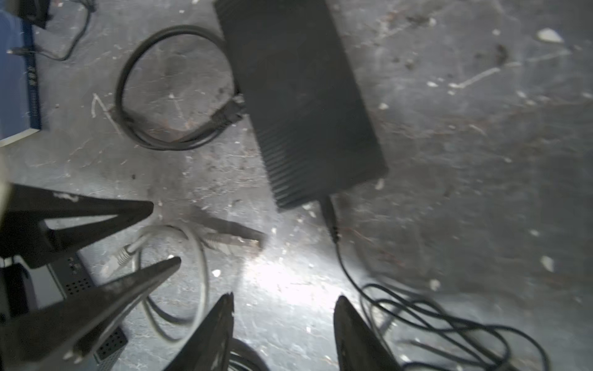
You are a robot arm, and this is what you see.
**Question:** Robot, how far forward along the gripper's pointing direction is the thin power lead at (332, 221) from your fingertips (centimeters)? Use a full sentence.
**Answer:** Moving straight along its axis, the tool tip reaches the level of the thin power lead at (332, 221) after 4.1 cm.

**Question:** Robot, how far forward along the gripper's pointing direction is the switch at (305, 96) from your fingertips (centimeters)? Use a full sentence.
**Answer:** Moving straight along its axis, the tool tip reaches the level of the switch at (305, 96) after 6.7 cm.

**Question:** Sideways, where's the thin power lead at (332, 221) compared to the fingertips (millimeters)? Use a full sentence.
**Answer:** For the fingers to line up with the thin power lead at (332, 221), the hand should shift 30 mm right.

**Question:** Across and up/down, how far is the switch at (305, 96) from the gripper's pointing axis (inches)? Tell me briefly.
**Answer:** Go 0.5 in right and 3.0 in up.

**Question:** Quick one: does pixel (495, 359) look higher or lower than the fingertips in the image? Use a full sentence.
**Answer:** In the image, pixel (495, 359) appears lower than the fingertips.

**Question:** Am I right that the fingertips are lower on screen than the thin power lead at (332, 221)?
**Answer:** Yes.

